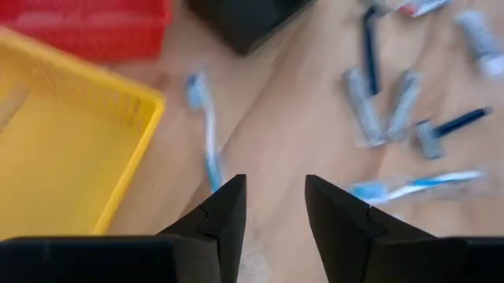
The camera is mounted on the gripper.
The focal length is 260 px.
**What horizontal direction, left or right, takes the blue-and-white toothbrush near (209, 135) to the yellow bin near (64, 149) in this picture?**
left

**Along the gripper's pointing axis, does a displacement of 20cm leave the fingertips short of the plane level with the blue-and-white toothbrush near (209, 135)?**
no

